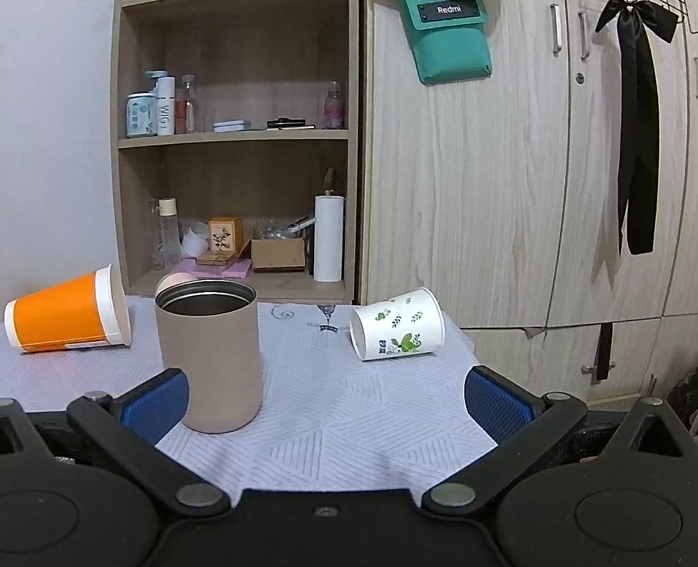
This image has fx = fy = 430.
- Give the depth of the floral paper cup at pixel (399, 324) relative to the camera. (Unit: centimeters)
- 41 centimeters.
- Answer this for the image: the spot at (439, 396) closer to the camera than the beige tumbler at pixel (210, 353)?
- No.
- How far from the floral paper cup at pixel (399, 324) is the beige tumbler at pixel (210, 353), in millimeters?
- 196 millimeters.
